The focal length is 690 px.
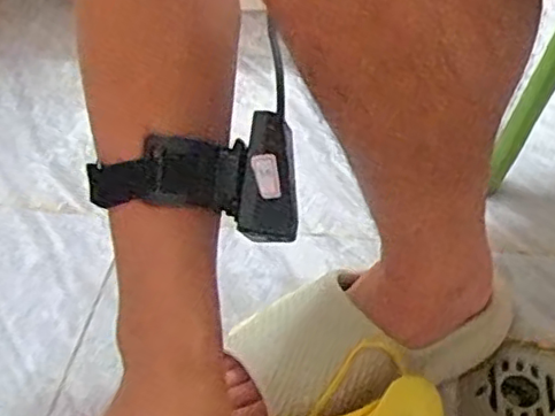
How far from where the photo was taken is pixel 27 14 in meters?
1.142

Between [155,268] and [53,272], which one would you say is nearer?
[155,268]

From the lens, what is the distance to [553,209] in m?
0.716

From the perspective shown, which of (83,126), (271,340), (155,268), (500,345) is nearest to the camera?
(155,268)

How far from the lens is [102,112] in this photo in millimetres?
392

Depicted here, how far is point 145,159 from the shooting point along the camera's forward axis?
14.75 inches

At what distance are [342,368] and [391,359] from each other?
0.118 ft

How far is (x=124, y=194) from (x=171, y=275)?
0.049m

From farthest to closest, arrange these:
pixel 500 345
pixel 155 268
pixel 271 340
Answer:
pixel 500 345 → pixel 271 340 → pixel 155 268

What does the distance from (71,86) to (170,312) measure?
0.614 meters

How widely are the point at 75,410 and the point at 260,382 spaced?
0.565 ft

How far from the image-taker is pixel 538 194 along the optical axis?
2.406ft

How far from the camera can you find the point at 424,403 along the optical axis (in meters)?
0.426

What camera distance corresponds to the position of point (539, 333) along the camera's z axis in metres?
0.599

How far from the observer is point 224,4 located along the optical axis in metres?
0.396

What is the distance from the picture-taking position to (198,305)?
0.373 m

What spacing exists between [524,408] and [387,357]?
154mm

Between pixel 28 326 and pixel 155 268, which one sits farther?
pixel 28 326

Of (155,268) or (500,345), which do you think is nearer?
(155,268)

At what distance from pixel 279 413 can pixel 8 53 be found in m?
0.755

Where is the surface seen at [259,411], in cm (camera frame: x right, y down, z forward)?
(-1.3, 15.0, 50.0)

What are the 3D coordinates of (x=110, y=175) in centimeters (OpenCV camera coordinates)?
(-8.6, -1.6, 37.8)

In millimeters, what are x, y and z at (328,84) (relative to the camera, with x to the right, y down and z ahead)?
(26, -60, 351)
